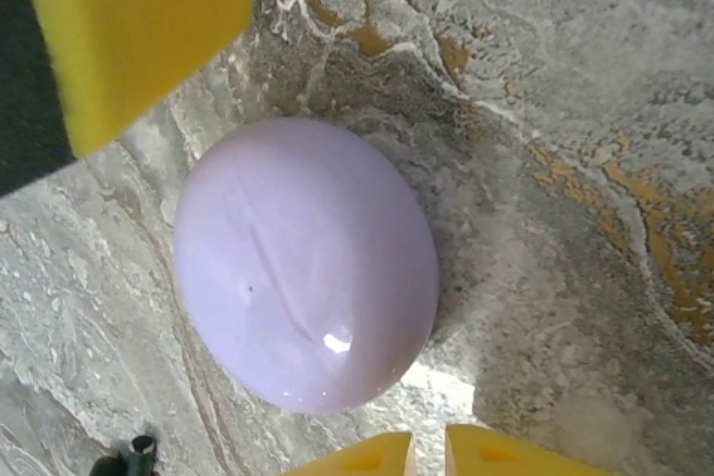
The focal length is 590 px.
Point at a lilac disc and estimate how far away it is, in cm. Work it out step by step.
Position in the image: (306, 263)
Edges: (223, 139), (388, 387)
Apparent span = √((388 - 223)² + (387 - 139)²) = 298 px
Real span ≈ 5.1 cm
Depth = focal length × real span / apparent span = 590 × 5.1 / 298 = 10.1 cm
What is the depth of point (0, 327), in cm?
19.1
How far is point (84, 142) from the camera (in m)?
0.065
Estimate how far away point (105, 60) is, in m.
0.063
